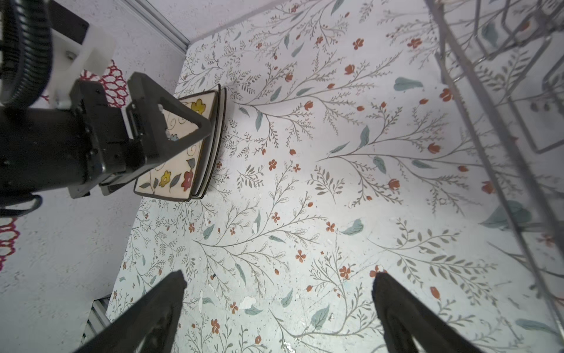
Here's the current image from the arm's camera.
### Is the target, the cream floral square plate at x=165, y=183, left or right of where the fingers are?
Left

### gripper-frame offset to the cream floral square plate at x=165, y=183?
23.0 centimetres to the left; 11.3 centimetres down; 29.1 centimetres forward

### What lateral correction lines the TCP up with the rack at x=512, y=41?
24.1 centimetres to the right

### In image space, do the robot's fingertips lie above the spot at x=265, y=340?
Yes

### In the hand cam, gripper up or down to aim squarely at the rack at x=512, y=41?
Up

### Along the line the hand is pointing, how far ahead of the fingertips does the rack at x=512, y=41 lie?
17.3 centimetres

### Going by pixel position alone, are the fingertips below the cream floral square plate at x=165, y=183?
Yes

